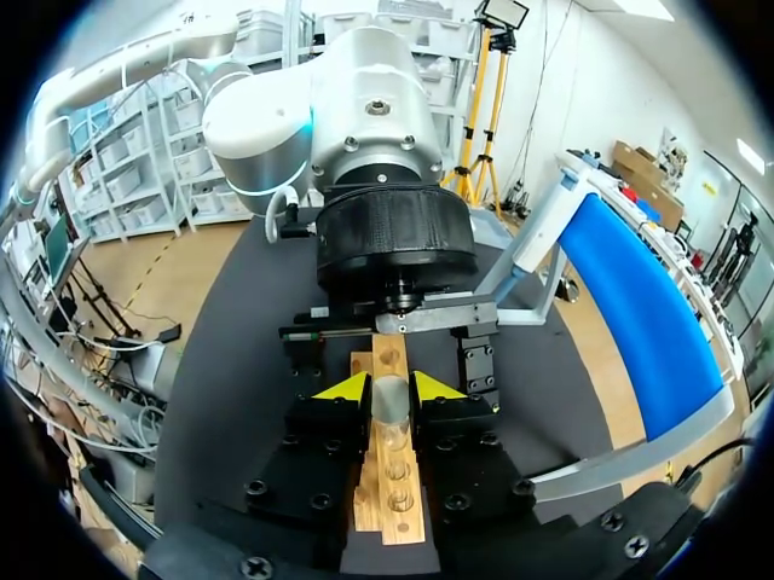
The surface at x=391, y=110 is 0.307 m above the work surface.
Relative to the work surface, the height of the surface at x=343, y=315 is 0.202 m.
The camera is 0.327 m above the work surface.
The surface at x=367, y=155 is 0.279 m above the work surface.
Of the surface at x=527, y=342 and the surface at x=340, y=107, the surface at x=340, y=107 is higher.
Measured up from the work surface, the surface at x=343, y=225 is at 0.279 m.
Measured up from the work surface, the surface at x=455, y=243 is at 0.277 m.
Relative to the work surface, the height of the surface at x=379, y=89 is 0.321 m.
